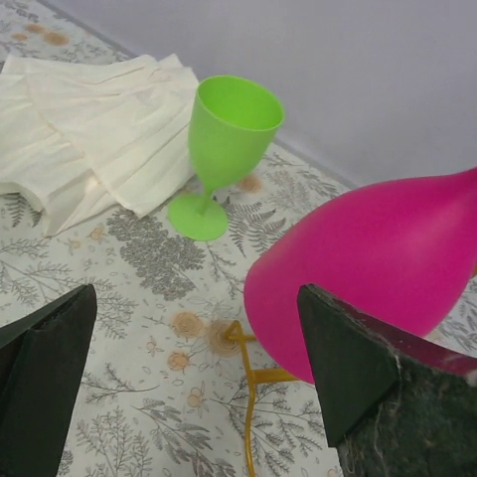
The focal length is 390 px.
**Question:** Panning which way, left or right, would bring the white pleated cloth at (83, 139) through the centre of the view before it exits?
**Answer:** Left

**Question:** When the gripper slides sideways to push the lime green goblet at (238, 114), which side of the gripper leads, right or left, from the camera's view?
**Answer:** Right

